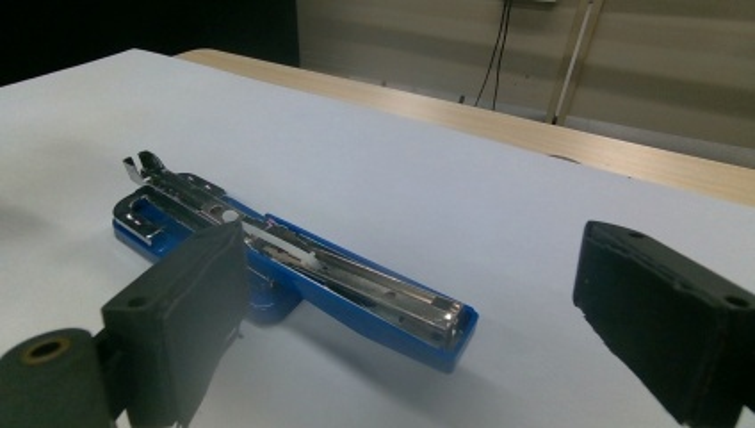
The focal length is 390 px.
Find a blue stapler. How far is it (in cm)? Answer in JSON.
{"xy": [421, 323], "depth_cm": 13.8}
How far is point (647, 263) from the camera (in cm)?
7.4
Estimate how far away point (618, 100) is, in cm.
120.9
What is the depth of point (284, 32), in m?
1.184
